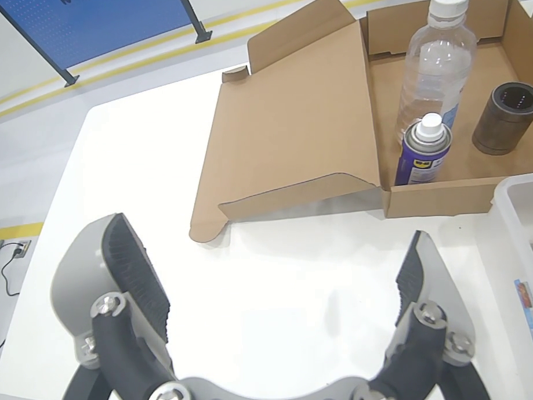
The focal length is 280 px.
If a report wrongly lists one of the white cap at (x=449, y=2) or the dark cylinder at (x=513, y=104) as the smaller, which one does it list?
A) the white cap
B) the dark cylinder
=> B
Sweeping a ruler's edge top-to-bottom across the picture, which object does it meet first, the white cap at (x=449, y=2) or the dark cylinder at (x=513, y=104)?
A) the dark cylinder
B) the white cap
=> B
